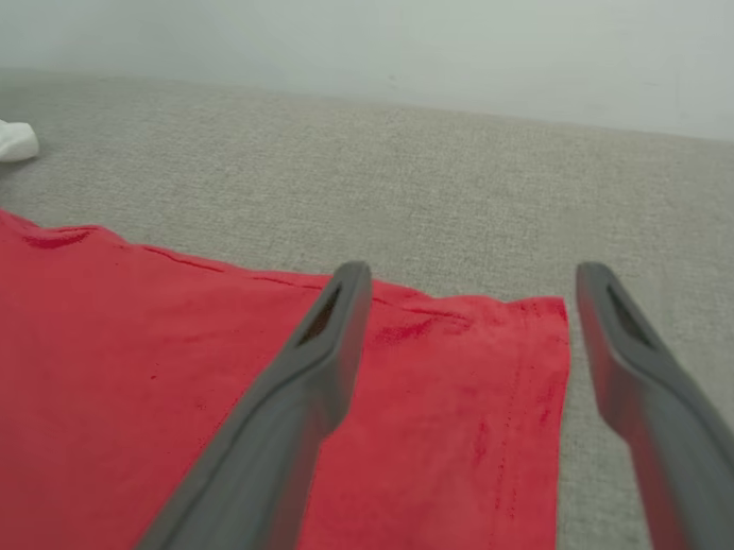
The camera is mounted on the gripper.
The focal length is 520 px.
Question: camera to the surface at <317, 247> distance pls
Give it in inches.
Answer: 10

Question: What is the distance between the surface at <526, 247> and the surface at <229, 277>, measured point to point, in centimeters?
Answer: 13

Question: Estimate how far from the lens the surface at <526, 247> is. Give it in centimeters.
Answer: 23

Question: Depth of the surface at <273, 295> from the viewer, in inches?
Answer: 9

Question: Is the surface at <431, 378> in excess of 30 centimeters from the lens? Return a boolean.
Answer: False

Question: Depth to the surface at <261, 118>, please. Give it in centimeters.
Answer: 35

